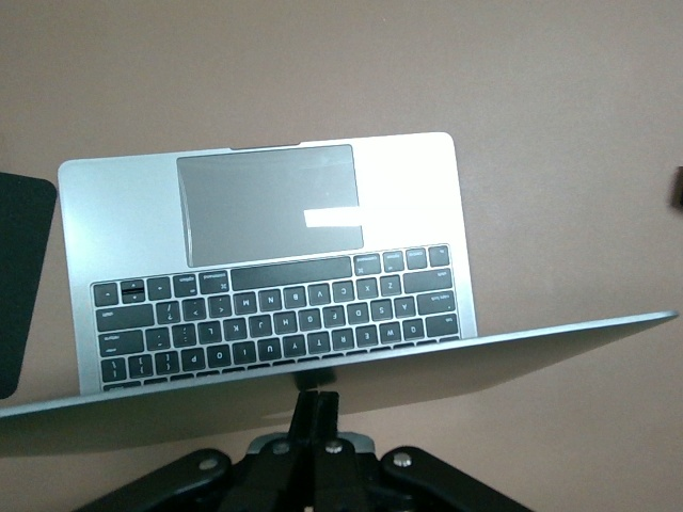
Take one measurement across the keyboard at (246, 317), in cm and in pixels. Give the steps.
True size ≈ 27.1 cm
Edges: (98, 336), (453, 291)
Size in pixels = √((453 − 98)² + (336 − 291)²) = 358 px
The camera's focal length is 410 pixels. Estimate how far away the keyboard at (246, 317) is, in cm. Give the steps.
Depth = focal length × true size ÷ size in pixels = 410 × 27.1 ÷ 358 = 31.0 cm
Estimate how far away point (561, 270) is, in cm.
35.1
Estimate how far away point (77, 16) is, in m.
0.31
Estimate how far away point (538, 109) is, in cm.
35.6
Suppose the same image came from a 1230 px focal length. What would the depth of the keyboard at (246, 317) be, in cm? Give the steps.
Depth = focal length × true size ÷ size in pixels = 1230 × 27.1 ÷ 358 = 93.1 cm
